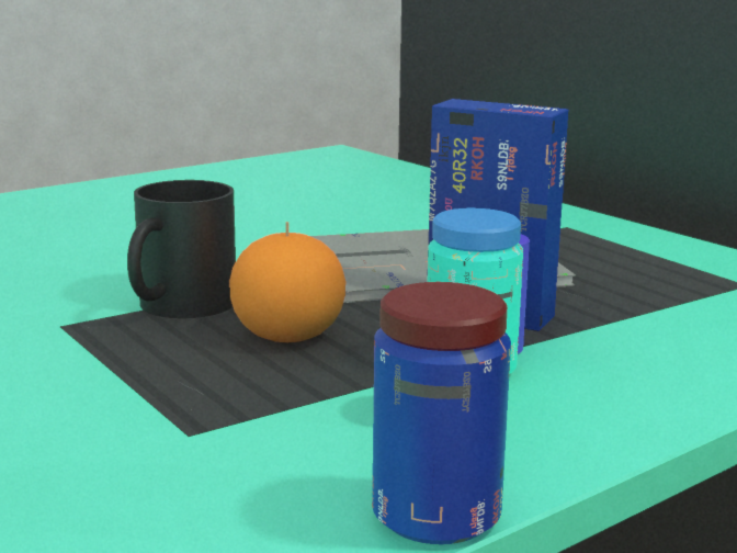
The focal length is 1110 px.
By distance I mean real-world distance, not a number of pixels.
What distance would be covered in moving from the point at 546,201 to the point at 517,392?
0.502ft

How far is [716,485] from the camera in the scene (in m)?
1.26

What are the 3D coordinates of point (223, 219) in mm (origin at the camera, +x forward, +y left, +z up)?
(845, 111, 43)

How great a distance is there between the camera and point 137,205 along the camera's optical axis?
2.761 ft

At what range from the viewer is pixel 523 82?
4.505ft

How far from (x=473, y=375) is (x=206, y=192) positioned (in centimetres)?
43.1

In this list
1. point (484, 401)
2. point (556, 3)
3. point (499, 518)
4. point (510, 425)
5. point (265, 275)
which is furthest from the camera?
point (556, 3)

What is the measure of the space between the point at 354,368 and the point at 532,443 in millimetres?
154

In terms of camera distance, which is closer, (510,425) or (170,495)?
(170,495)

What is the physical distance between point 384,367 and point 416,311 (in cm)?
3.2

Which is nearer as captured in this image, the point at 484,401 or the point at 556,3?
the point at 484,401

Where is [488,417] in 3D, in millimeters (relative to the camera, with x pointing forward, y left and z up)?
(531, -58, -68)

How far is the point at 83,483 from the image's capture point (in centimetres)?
60.6

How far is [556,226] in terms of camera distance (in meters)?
0.83

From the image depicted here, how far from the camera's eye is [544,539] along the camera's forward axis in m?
0.58

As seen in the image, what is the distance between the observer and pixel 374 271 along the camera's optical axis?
0.94 metres

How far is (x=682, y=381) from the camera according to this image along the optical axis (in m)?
0.75
